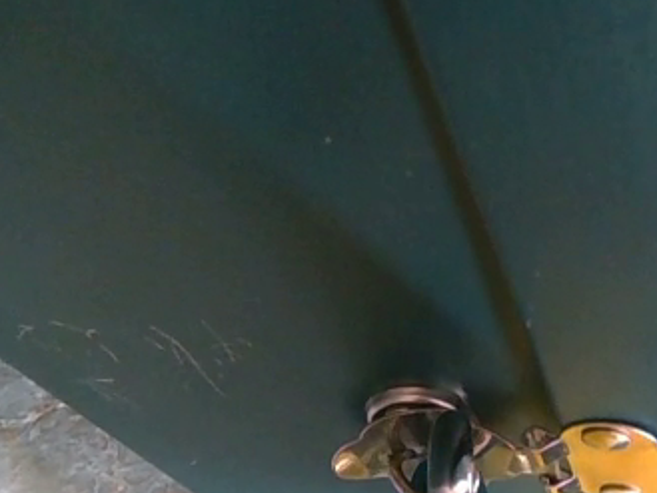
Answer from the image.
Report the depth value at the spot at x=252, y=290.
[1] 18.2 centimeters
[2] 8.6 centimeters
[3] 4.0 centimeters
[2]
Report the depth value at the spot at x=382, y=328.
[1] 70.4 centimeters
[2] 34.4 centimeters
[3] 8.2 centimeters
[4] 16.9 centimeters
[3]
Report the depth value at the spot at x=76, y=110.
[1] 7.1 centimeters
[2] 10.4 centimeters
[3] 15.4 centimeters
[4] 22.7 centimeters
[1]
Report the depth value at the spot at x=574, y=438.
[1] 8.4 centimeters
[2] 2.5 centimeters
[3] 4.6 centimeters
[4] 1.4 centimeters
[1]
Report the depth value at the spot at x=164, y=398.
[1] 23.2 centimeters
[2] 5.9 centimeters
[3] 11.7 centimeters
[4] 3.0 centimeters
[3]
Report the depth value at the spot at x=372, y=408.
[1] 9.3 centimeters
[2] 18.8 centimeters
[1]
Along the viewing direction, how far away is the spot at x=390, y=428?
[1] 19.5 centimeters
[2] 9.2 centimeters
[3] 4.4 centimeters
[4] 41.0 centimeters
[2]
What is the direct line distance between the spot at x=76, y=110 and the spot at x=382, y=328?
[1] 2.0 centimeters
[2] 1.1 centimeters
[3] 0.6 centimeters
[4] 3.6 centimeters
[4]
